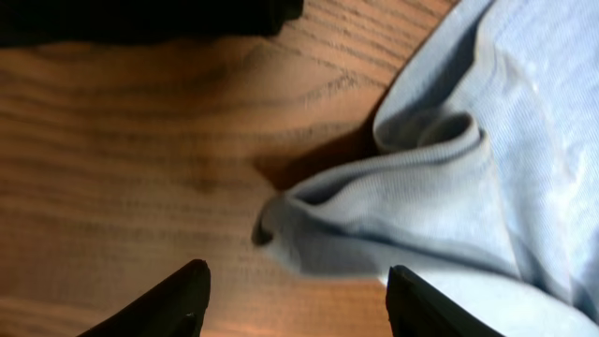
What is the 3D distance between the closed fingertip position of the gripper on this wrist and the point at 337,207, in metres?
0.030

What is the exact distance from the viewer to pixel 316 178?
0.369ft

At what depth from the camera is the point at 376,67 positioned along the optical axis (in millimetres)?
110

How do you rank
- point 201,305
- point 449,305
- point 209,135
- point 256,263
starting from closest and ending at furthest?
point 449,305 → point 201,305 → point 209,135 → point 256,263

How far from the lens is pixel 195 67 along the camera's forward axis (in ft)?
0.333

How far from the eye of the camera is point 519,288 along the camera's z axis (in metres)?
0.143

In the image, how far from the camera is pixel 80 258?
0.120 m

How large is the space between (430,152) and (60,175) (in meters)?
0.132

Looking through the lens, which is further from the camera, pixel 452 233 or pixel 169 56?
pixel 452 233

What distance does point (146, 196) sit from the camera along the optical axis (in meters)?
0.115

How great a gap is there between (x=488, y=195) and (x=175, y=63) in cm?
12.4

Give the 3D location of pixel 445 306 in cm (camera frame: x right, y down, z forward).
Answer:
(3.1, 3.0, 6.6)

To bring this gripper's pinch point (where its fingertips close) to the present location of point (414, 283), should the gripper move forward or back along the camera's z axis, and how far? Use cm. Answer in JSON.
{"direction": "back", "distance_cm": 1.7}

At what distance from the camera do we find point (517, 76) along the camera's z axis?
0.115 meters

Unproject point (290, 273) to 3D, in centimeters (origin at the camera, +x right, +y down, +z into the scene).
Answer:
(-0.5, 4.7, 13.8)

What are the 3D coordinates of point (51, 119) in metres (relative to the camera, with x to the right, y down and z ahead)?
(-0.083, -0.017, 0.101)

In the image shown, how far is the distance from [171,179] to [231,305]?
6.6 cm

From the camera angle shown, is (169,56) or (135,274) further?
(135,274)

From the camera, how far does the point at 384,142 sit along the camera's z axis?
11.8cm

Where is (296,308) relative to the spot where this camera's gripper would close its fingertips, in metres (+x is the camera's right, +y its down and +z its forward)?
(-0.001, 0.033, 0.050)

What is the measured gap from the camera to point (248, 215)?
12.4 cm

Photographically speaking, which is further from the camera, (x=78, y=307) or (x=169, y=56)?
(x=78, y=307)

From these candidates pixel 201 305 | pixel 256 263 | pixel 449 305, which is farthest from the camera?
pixel 256 263

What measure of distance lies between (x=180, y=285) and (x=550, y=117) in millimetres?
153

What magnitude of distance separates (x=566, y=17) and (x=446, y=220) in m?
0.088

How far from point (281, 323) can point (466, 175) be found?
108 mm

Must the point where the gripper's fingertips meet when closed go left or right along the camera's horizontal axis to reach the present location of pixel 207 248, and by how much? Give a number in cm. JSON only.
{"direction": "left", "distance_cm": 3.8}
